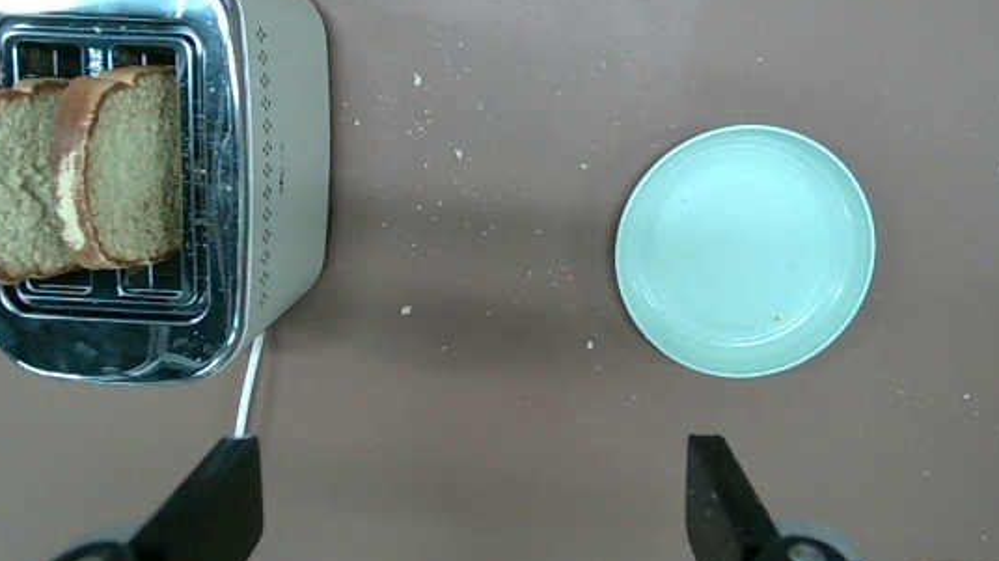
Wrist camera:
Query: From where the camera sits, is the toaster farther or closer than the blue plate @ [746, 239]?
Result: closer
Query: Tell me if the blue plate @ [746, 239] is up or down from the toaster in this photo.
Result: down
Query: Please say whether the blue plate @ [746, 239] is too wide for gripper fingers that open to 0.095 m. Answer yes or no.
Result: yes
